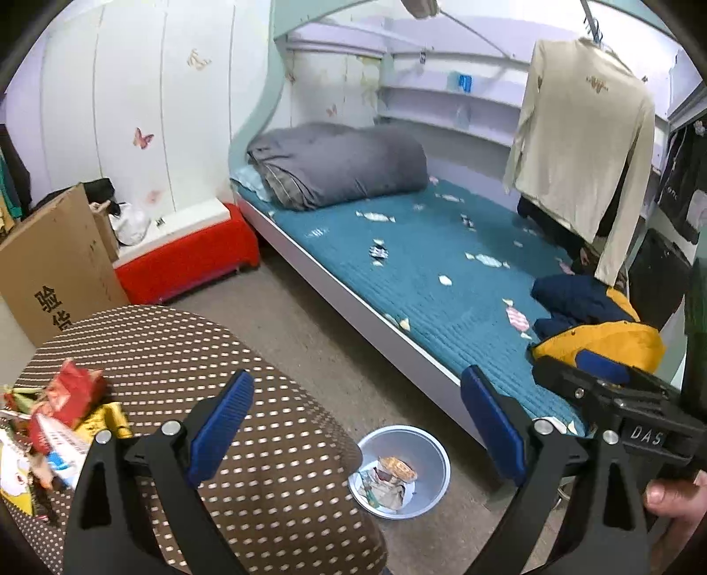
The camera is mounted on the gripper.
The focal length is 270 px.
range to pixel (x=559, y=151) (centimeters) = 50.7
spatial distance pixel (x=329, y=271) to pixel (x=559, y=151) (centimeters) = 79.6
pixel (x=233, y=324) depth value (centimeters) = 118.3
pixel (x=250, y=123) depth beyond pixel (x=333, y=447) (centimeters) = 107.6
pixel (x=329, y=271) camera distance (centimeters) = 85.9
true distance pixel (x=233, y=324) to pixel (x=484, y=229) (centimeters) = 124.9
